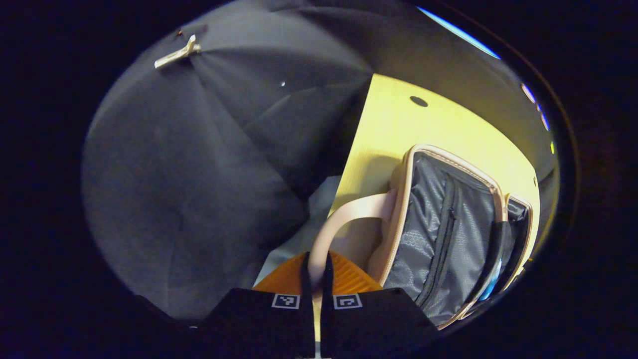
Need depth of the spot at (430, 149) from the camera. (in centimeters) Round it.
16 cm.
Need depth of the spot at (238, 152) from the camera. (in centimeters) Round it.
31 cm.
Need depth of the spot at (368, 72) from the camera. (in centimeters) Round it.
39 cm.
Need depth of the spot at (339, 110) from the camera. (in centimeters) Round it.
48 cm.
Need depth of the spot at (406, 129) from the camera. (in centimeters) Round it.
29 cm.
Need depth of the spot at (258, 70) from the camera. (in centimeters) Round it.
24 cm.
